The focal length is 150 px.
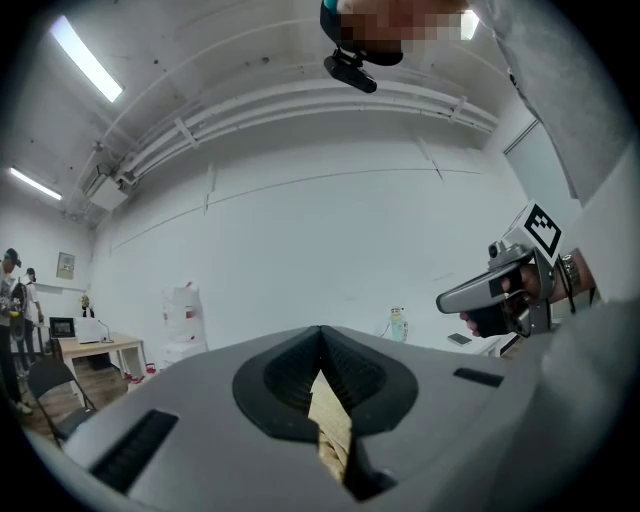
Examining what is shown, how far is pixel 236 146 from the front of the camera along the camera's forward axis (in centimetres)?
148.9

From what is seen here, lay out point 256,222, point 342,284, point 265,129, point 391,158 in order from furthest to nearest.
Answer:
point 265,129 > point 391,158 > point 256,222 > point 342,284

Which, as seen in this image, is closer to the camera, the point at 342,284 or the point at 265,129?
the point at 342,284

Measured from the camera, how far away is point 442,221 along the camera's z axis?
46.02 inches

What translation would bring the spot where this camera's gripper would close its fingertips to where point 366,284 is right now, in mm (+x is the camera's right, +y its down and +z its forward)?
(344, 167, 980)

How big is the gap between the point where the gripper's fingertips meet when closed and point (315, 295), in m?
1.009

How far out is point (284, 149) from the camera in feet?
4.647

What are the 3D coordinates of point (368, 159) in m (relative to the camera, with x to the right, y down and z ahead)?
(0.496, -0.965, 1.341)

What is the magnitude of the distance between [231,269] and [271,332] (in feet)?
1.982

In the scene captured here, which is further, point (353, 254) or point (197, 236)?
point (197, 236)

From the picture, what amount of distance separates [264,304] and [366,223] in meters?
1.027

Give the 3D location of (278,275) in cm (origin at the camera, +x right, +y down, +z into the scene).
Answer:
(-31.1, 15.7, 113.0)

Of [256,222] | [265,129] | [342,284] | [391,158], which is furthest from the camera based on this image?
[265,129]

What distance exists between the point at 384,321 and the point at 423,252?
651mm

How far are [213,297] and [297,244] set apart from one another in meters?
0.853

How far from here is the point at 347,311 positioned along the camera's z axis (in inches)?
41.55

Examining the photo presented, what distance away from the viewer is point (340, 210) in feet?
4.012

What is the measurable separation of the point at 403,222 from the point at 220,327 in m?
1.772

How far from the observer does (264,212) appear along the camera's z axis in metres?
1.250

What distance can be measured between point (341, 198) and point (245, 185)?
942mm

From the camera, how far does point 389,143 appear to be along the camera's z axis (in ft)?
4.581

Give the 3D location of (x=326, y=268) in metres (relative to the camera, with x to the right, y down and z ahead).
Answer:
(0.054, 0.101, 1.126)

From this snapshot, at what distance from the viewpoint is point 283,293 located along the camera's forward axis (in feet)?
3.612

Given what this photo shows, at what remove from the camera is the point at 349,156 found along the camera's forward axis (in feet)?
4.448

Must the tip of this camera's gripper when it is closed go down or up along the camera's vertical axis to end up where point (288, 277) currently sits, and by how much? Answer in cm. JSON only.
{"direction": "down", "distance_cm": 11.7}

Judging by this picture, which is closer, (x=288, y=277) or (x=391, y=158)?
(x=288, y=277)

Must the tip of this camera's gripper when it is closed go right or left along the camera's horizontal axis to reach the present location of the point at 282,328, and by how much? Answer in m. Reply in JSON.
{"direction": "left", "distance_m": 0.281}
